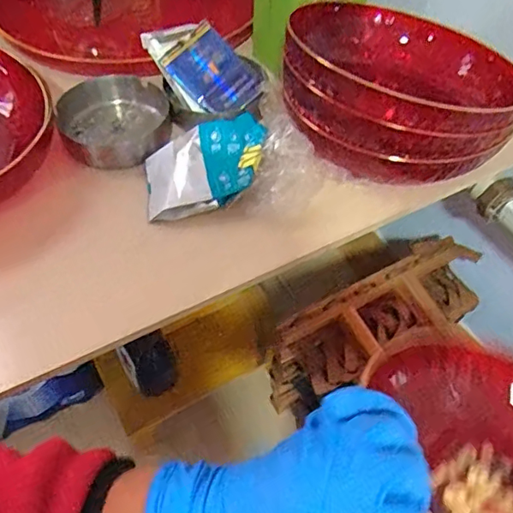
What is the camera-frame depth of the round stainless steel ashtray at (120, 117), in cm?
48.5
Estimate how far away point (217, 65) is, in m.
0.480
